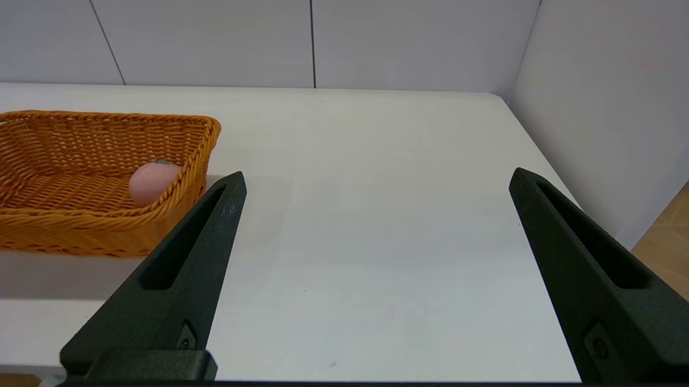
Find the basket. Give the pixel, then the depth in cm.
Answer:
(107, 236), 28.4 cm

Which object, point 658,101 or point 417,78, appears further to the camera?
point 417,78

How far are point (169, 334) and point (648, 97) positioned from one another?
465mm

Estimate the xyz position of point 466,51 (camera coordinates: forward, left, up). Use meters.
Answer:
(0.620, -0.219, 0.260)

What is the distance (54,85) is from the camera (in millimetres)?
691

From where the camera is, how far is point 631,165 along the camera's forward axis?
0.37m

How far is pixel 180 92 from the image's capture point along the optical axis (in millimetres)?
658

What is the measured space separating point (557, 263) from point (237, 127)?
1.710 ft

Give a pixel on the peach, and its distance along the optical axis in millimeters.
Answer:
(153, 183), 361 millimeters

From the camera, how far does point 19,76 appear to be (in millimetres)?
689

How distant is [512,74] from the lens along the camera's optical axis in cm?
64.2

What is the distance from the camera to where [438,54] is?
62.4 cm

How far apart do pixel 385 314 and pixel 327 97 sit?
0.45 m

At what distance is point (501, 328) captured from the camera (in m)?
0.27

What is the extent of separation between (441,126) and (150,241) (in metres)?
0.43

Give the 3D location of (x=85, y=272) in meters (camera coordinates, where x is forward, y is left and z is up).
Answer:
(0.314, 0.236, -0.069)

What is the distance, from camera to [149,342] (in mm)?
63

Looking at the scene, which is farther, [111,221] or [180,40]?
[180,40]

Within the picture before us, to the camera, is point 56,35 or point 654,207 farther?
point 56,35
